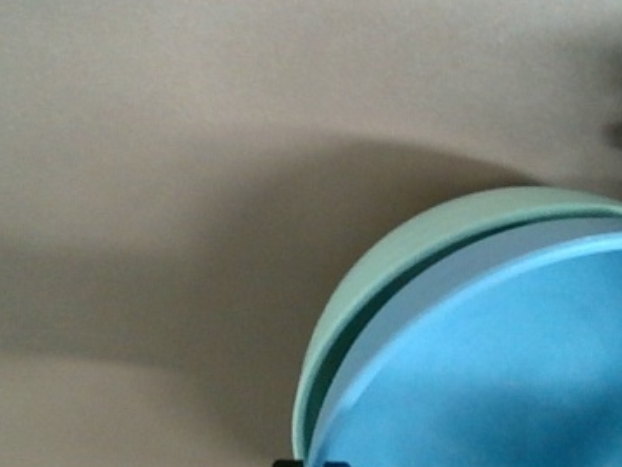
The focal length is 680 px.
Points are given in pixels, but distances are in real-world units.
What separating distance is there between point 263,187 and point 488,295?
75 mm

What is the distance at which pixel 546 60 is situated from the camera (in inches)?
7.78

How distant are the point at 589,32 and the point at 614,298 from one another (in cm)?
7.8

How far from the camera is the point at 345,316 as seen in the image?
6.72 inches

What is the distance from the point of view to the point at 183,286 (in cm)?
22.1

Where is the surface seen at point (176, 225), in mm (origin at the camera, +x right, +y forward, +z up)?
(-41, 211, 2)

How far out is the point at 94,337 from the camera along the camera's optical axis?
0.226m

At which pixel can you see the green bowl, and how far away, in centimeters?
(478, 215), 17.3 centimeters

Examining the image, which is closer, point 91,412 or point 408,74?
point 408,74

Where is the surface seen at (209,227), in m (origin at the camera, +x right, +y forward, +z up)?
(-0.031, 0.213, 0.002)

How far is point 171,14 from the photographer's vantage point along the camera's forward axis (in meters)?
0.186

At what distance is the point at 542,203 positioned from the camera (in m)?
0.170

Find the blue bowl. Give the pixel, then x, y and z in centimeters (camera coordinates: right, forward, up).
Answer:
(608, 438), at (8.8, 19.1, -6.0)

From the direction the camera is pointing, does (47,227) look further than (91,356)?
No

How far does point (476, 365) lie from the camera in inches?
7.40

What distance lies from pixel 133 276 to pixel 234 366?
4.8cm

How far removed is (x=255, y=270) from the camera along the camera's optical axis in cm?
22.0

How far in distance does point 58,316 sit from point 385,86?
0.127 m
